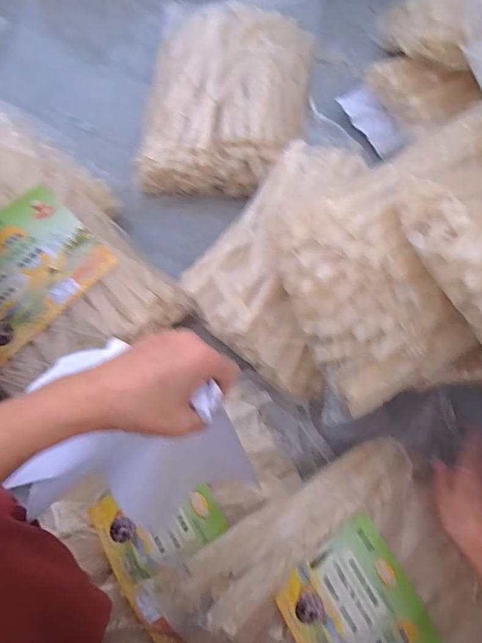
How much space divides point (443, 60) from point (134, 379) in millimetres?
660

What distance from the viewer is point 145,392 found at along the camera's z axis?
0.30 m

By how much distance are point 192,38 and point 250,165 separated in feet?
0.90

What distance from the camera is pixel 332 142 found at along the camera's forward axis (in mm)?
639

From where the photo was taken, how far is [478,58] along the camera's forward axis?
1.589ft

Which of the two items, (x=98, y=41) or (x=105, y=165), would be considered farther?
(x=98, y=41)

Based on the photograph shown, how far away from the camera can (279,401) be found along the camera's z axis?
1.869 ft

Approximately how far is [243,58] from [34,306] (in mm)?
517

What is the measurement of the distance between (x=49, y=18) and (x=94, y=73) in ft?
0.52

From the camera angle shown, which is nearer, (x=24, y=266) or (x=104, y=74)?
(x=24, y=266)

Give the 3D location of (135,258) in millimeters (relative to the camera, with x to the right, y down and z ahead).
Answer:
(-146, -88, 583)

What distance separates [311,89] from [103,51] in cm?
43.2

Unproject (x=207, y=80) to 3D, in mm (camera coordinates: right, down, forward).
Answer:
(-55, -401, 682)

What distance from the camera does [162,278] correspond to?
0.60 meters

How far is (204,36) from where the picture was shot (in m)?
0.71

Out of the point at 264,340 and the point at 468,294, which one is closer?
the point at 468,294

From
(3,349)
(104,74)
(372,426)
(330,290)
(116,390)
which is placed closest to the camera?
(116,390)

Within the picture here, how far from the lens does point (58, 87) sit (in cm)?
76.7

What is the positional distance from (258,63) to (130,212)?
32.7cm

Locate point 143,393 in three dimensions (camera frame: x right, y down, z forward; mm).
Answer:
(-67, 50, 296)

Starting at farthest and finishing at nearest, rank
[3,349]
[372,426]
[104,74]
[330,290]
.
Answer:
[104,74]
[372,426]
[3,349]
[330,290]

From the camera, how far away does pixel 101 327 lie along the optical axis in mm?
559

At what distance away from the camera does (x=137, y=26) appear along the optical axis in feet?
2.71
